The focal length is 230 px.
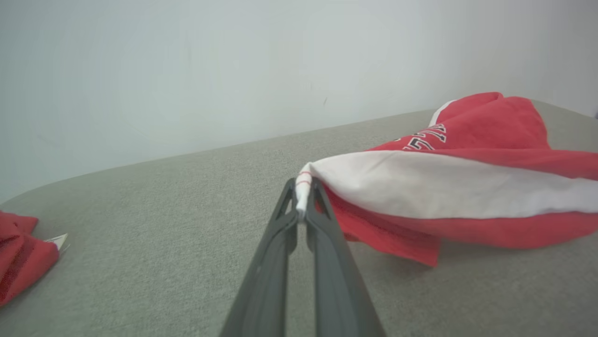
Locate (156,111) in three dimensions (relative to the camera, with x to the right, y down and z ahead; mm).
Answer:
(-314, -151, 490)

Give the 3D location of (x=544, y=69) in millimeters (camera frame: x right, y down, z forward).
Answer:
(777, -349, 670)

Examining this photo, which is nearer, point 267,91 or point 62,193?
point 62,193

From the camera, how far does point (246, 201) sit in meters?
0.248

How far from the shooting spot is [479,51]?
1.937ft

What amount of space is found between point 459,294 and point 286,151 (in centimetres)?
25.6

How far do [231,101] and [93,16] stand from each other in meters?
0.284

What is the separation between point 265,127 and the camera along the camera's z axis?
0.568 m

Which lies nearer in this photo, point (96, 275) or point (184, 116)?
point (96, 275)

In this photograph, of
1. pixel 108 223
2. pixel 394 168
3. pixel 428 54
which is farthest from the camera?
pixel 428 54

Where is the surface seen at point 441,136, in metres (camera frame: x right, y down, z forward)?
(0.103, -0.031, 0.163)

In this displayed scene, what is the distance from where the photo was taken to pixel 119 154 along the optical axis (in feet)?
1.697

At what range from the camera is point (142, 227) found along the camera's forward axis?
0.753 ft

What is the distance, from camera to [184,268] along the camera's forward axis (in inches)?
7.38

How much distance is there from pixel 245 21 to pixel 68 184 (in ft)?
1.393

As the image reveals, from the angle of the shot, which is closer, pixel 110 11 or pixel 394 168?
pixel 394 168

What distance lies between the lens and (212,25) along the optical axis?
43.6 cm

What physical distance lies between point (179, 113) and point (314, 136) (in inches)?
12.95

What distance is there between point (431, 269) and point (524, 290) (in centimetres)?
6.5

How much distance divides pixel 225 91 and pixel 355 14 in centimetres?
32.9

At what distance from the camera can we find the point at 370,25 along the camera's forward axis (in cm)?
50.2

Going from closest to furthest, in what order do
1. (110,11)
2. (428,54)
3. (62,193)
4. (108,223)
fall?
(108,223), (62,193), (110,11), (428,54)

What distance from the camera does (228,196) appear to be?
0.258 meters
